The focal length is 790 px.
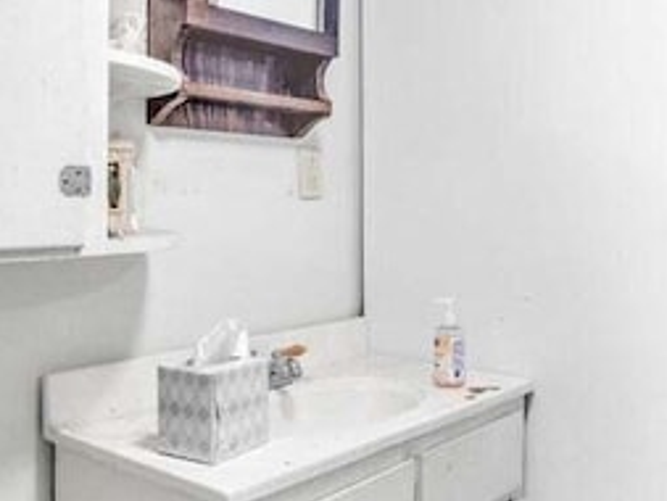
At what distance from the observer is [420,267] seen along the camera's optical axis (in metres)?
1.99

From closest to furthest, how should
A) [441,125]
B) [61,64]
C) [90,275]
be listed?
1. [61,64]
2. [90,275]
3. [441,125]

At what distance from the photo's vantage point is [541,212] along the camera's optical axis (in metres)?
1.76

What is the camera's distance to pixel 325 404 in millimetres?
1821

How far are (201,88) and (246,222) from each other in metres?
0.35

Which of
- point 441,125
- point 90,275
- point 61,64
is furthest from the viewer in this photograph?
point 441,125

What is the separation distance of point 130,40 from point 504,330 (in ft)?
3.40

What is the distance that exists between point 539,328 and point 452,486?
1.40 feet

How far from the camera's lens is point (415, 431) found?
1.47 metres

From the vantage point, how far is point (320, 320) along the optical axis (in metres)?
2.05

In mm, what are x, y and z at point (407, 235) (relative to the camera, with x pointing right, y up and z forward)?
(198, 40, 2018)

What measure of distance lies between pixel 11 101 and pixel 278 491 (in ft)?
2.25

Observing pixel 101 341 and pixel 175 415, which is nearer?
pixel 175 415

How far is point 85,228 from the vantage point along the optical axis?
1195 mm

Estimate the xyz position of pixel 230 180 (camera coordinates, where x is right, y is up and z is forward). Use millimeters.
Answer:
(-227, 164, 1841)

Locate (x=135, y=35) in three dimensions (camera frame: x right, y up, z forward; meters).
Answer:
(-0.35, 0.39, 1.47)

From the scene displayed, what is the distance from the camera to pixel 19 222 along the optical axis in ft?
3.67

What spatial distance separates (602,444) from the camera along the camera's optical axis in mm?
1691

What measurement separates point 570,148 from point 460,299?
46cm

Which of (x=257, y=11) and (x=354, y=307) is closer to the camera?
(x=257, y=11)

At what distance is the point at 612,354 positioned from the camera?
1666 mm

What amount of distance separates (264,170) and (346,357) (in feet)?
1.74

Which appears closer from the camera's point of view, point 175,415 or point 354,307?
point 175,415
